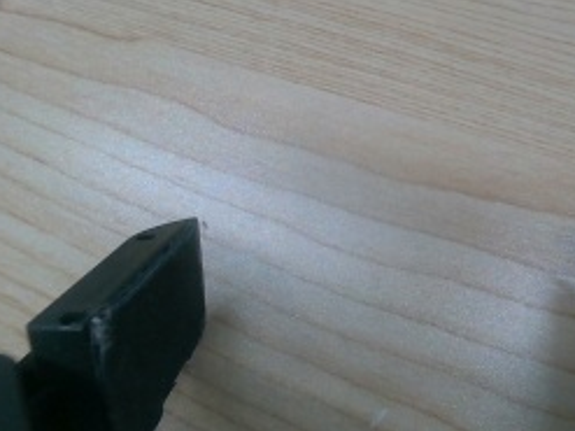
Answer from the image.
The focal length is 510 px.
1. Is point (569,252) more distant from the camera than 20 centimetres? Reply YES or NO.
NO
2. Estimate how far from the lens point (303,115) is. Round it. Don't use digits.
Thirteen centimetres
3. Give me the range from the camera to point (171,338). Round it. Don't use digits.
Eight centimetres
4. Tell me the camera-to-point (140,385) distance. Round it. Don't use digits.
Seven centimetres
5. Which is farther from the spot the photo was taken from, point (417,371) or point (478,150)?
Point (478,150)
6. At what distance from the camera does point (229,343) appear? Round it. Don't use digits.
Ten centimetres
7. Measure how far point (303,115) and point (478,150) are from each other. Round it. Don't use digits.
Four centimetres
